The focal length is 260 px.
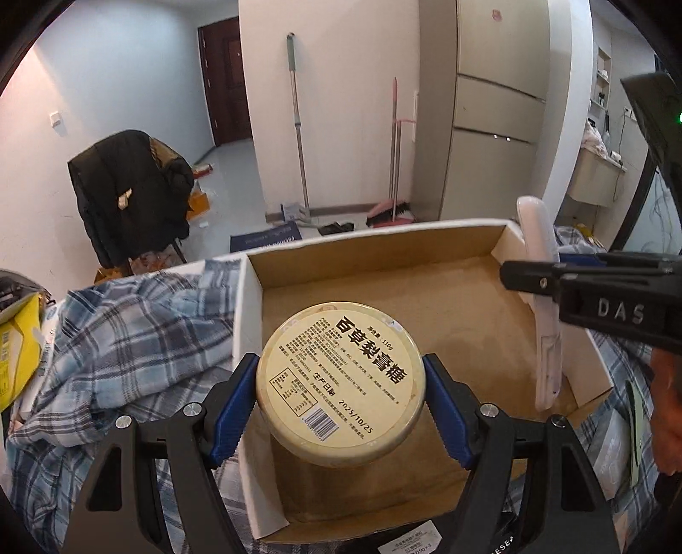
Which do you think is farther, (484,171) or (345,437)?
(484,171)

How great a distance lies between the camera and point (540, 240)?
0.12 metres

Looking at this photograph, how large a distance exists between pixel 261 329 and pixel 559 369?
0.669 feet

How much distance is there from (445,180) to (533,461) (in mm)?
1240

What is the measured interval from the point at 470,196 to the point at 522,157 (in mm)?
374

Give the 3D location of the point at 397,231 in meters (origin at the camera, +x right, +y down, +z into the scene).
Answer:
(0.044, -0.044, 0.198)

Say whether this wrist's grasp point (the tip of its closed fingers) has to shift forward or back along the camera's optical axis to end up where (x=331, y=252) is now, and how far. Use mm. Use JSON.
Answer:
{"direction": "forward", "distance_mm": 68}

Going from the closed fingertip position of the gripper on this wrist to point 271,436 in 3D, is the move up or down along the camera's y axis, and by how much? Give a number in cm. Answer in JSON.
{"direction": "down", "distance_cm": 5.5}

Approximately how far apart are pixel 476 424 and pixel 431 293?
0.500 feet

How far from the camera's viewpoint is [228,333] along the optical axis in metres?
0.19

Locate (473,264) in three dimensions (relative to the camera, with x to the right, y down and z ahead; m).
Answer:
(0.129, -0.023, 0.230)

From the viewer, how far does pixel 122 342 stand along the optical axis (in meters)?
0.16

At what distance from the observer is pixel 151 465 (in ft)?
0.18

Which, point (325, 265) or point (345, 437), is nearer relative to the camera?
point (345, 437)

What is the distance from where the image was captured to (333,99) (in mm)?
1133

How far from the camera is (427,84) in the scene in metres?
0.97

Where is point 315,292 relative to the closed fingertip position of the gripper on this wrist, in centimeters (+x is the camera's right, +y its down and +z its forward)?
(-2.0, -3.1, 8.0)

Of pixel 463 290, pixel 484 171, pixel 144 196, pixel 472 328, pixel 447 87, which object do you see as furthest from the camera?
pixel 484 171

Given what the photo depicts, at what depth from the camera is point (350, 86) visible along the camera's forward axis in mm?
1083

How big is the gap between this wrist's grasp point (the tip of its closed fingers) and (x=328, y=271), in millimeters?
95

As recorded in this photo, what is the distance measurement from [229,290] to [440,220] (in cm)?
122.1

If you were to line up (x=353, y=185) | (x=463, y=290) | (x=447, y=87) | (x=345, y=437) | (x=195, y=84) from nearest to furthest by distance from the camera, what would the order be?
(x=345, y=437), (x=463, y=290), (x=447, y=87), (x=353, y=185), (x=195, y=84)

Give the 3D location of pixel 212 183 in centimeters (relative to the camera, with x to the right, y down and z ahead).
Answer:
(-130.4, -106.9, 229.2)

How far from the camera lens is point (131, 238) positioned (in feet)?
3.16

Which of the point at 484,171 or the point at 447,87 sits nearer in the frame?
the point at 447,87

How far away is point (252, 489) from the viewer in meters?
0.09

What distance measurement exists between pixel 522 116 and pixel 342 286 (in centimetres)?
128.1
